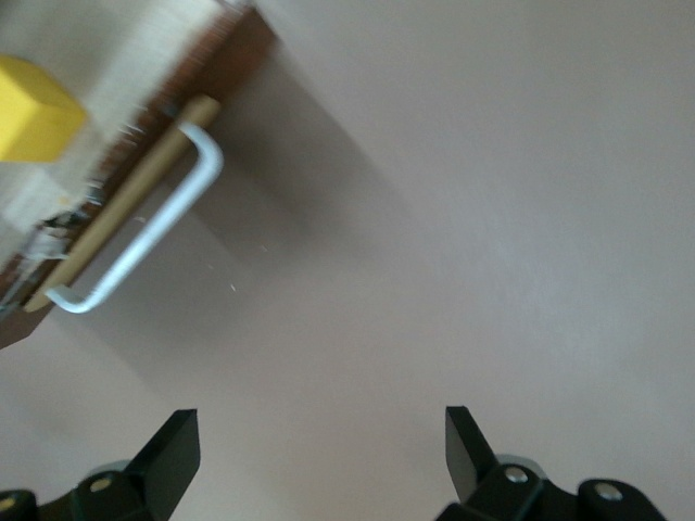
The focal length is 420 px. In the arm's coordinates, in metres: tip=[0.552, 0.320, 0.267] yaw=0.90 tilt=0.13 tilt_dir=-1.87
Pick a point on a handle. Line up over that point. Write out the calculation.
Handle: at (206, 170)
Going straight down, the gripper lands at: (368, 278)
Offset right in the image ≈ -0.097 m
Offset up in the image ≈ 0.102 m
Image right, in the arm's axes = (cos(yaw), sin(yaw)) = (cos(0.90), sin(0.90)) = (0.622, 0.783)
Image up, in the arm's axes = (-sin(yaw), cos(yaw)) = (-0.783, 0.622)
Move = offset right · image right + offset up · image up = -0.097 · (0.622, 0.783) + 0.102 · (-0.783, 0.622) = (-0.140, -0.013) m
New position = tip + move = (0.552, 0.320) + (-0.140, -0.013) = (0.412, 0.307) m
Length of the move = √((-0.140)² + (-0.013)²) = 0.141 m
Already lined up (within 0.02 m)? 0.141 ≥ 0.02, so no
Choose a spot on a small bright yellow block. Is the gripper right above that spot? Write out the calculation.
Small bright yellow block: at (41, 118)
Going straight down, the gripper lands at: (368, 278)
Offset right in the image ≈ -0.200 m
Offset up in the image ≈ 0.136 m
Image right, in the arm's axes = (cos(yaw), sin(yaw)) = (cos(0.90), sin(0.90)) = (0.622, 0.783)
Image up, in the arm's axes = (-sin(yaw), cos(yaw)) = (-0.783, 0.622)
Move = offset right · image right + offset up · image up = -0.200 · (0.622, 0.783) + 0.136 · (-0.783, 0.622) = (-0.231, -0.072) m
New position = tip + move = (0.552, 0.320) + (-0.231, -0.072) = (0.321, 0.248) m
Length of the move = √((-0.231)² + (-0.072)²) = 0.242 m
Lined up (within 0.02 m)? 0.242 ≥ 0.02, so no
